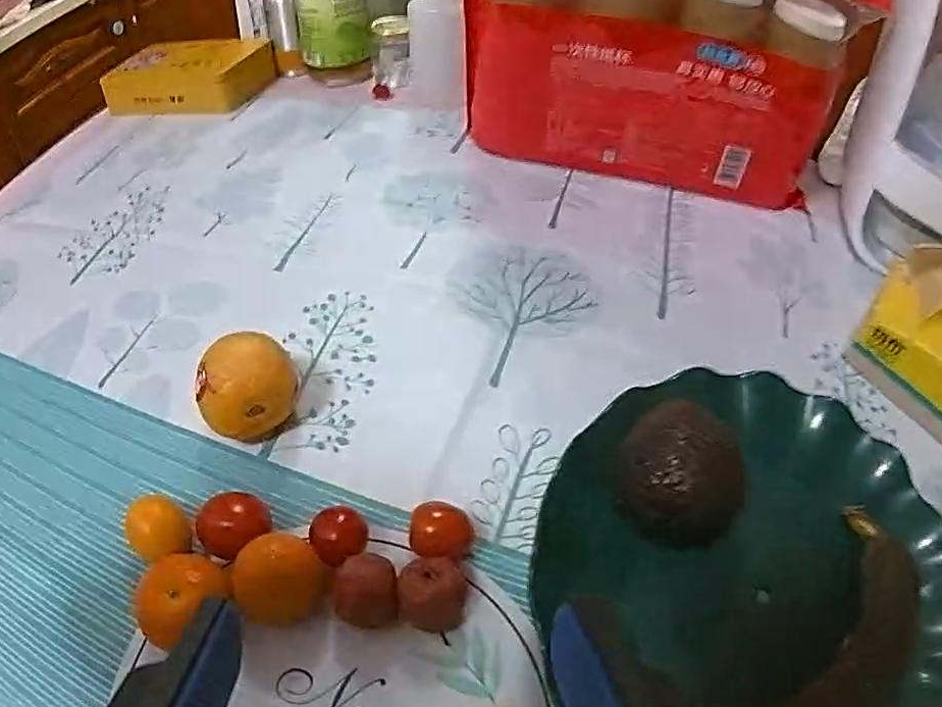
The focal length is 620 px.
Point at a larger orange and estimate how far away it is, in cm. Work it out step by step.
Pixel: (277, 577)
Edges: (230, 579), (326, 579)
Apparent span = 326 - 230 = 96 px
Physical span ≈ 4.0 cm
Distance from the camera = focal length × physical span / apparent span = 620 × 4.0 / 96 = 25.8 cm
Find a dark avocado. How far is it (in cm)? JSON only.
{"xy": [679, 485], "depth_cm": 23.5}
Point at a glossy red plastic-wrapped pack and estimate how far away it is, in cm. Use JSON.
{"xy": [634, 43], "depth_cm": 32.9}
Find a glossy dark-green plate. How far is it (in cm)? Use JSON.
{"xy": [741, 618], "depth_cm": 24.2}
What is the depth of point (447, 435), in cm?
31.4
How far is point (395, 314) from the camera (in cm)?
36.3
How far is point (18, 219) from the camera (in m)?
0.47
